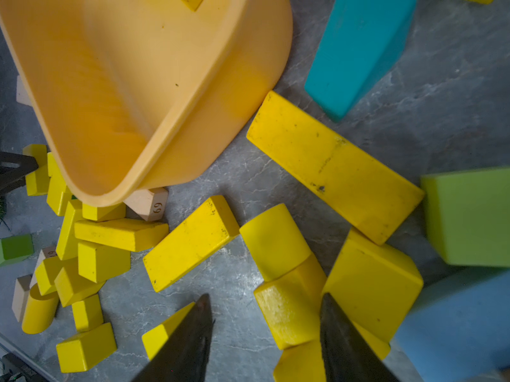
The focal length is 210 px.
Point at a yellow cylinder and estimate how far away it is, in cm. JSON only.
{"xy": [273, 241], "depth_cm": 11.1}
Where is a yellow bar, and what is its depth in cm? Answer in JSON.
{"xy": [287, 314], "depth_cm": 10.5}
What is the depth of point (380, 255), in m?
0.088
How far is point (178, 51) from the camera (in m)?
0.166
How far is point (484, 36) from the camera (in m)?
0.092
